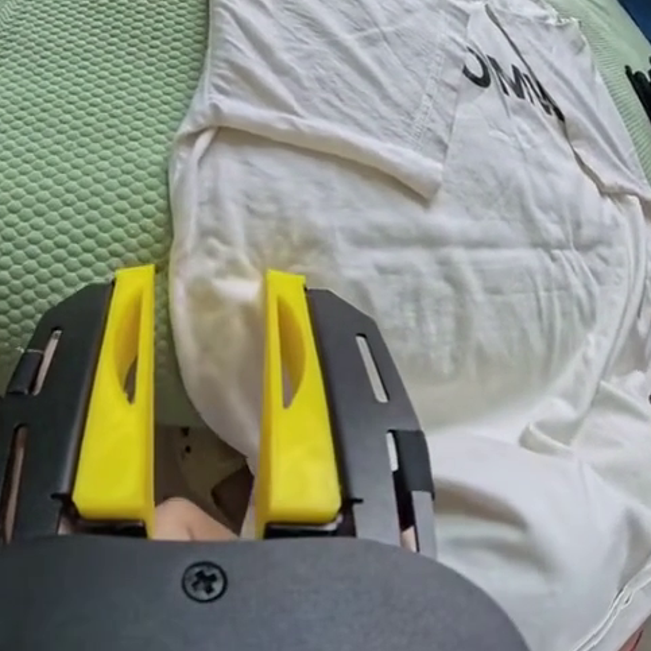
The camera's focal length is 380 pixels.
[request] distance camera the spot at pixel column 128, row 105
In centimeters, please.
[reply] roughly 17.4 cm
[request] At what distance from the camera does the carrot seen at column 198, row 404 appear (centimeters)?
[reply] no carrot in this image
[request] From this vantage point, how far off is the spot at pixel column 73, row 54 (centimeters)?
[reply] roughly 16.3 cm
